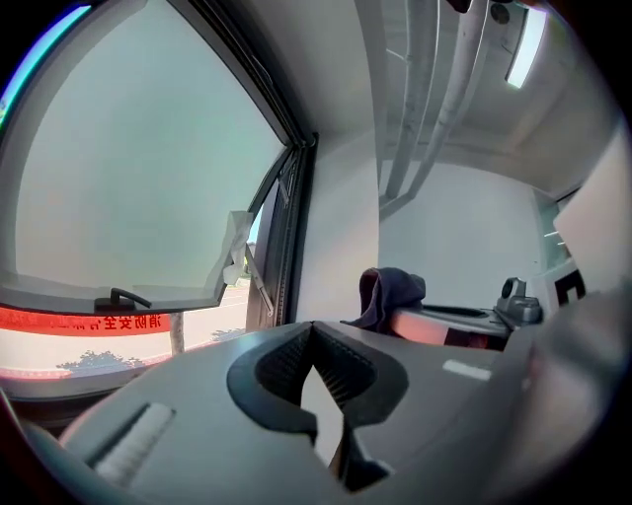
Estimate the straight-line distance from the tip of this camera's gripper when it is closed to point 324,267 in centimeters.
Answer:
38.1

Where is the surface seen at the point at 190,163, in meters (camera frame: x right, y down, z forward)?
(-0.344, -0.244, 0.306)

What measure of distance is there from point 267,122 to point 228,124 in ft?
0.560

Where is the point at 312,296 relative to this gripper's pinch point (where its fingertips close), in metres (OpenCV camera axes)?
(-0.014, 0.098, 0.374)

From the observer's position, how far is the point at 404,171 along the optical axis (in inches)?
40.52

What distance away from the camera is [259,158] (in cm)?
51.1

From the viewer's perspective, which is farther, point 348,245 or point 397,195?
point 397,195

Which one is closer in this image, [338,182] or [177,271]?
[177,271]

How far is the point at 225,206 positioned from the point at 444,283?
1794mm

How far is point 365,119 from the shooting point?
1.610 feet

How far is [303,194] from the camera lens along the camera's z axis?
1.805 feet

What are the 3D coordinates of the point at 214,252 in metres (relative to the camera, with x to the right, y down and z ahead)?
(-0.366, 0.007, 0.491)

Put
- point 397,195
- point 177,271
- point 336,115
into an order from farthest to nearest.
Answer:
point 397,195, point 336,115, point 177,271

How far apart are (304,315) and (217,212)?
46.1 cm

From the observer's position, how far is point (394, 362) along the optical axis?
0.053 meters

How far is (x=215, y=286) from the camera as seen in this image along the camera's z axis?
21.27 inches

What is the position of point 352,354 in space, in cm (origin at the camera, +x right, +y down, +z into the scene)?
(1.9, 5.3, 6.7)

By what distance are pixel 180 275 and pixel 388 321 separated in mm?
573

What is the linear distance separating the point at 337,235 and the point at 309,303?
24.8cm

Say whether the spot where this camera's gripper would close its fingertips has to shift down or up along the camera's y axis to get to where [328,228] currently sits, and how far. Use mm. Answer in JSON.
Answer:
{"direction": "up", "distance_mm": 133}

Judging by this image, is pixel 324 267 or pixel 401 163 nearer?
pixel 324 267

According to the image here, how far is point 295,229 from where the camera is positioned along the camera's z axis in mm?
516

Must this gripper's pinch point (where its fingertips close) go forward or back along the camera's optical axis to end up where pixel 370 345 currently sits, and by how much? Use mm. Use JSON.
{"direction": "back", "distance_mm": 41}

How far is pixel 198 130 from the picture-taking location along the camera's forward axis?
11.08 inches

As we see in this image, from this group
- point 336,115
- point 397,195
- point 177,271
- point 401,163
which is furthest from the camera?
point 397,195

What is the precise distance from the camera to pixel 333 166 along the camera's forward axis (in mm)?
562

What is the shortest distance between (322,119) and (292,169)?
26.5cm
